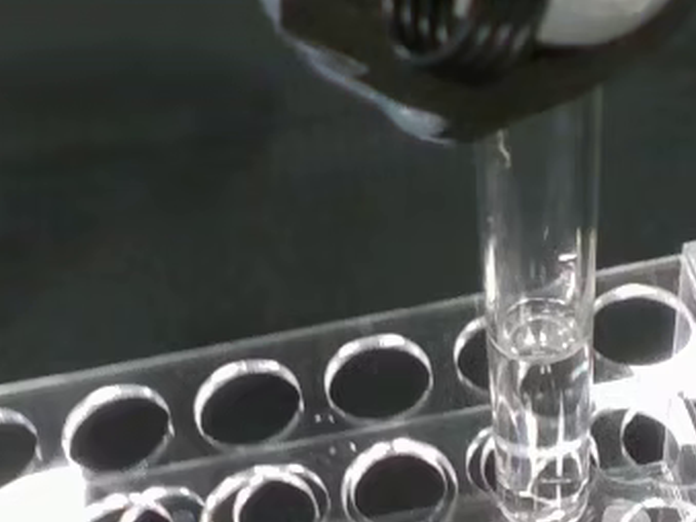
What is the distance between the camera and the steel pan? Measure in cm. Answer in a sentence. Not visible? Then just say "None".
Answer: None
